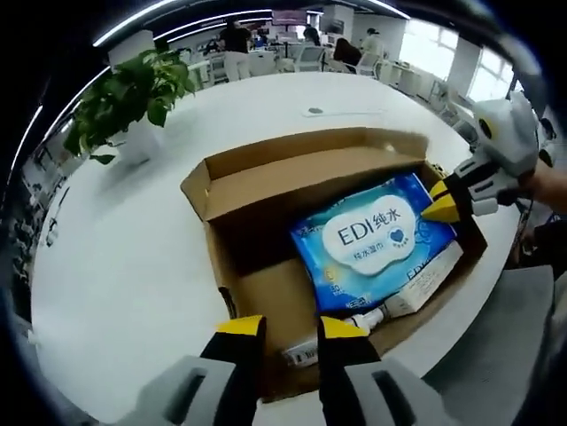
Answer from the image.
1. Along the viewing direction, how far away is point 246,294 in inches?
7.9 in
2. What's the camera depth reading for point 397,210 in inches?
7.2 in
3. What's the camera's distance to point 209,204 in inches?
7.1 in
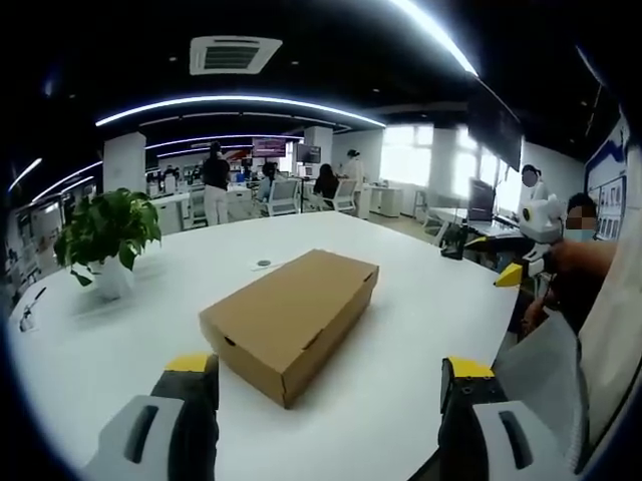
4. Along the viewing direction, how far away is point 281,230 in inches?
35.9 in
5. What's the camera depth reading for point 474,134 in inches?
25.7 in
6. What's the camera's distance to point 364,120 in inches?
179.3 in
